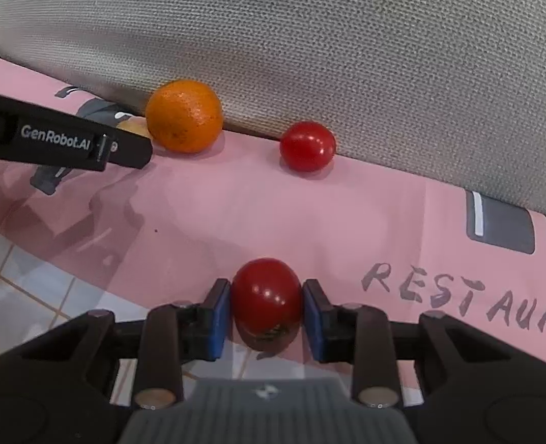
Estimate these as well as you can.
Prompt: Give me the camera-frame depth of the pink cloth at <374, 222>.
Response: ~19.0 cm

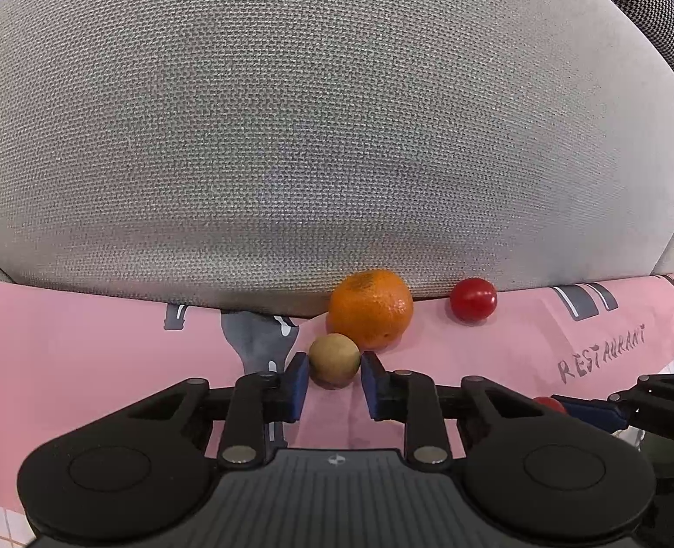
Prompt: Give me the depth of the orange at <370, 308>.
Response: ~16.7 cm

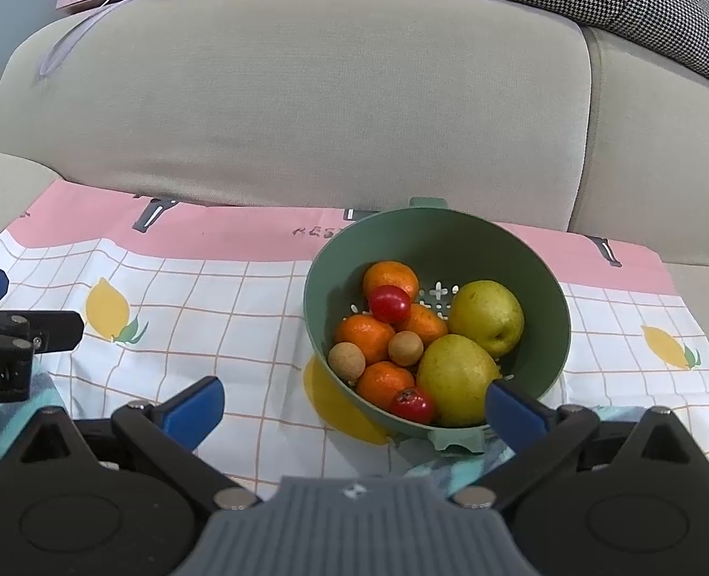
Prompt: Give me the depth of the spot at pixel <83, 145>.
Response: ~47.2 cm

